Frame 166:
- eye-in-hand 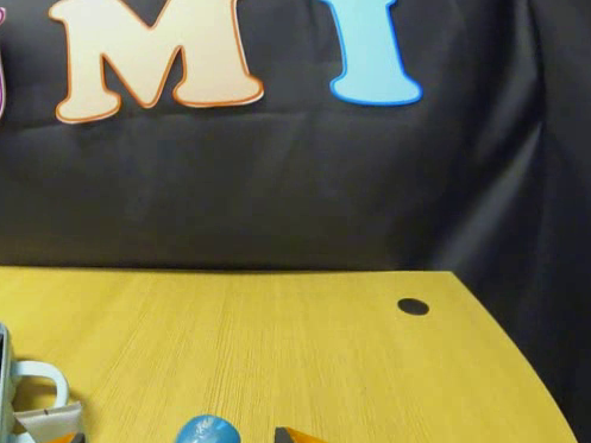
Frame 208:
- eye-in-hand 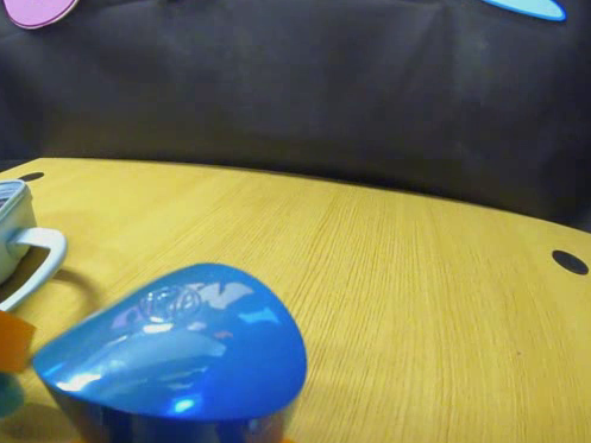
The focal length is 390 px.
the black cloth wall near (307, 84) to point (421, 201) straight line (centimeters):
25.0
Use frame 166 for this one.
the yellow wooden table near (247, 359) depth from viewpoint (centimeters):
46.6
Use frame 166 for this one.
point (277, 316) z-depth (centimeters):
58.1
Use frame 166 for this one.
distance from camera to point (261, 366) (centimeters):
45.5
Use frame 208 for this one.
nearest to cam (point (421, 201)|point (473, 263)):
point (473, 263)
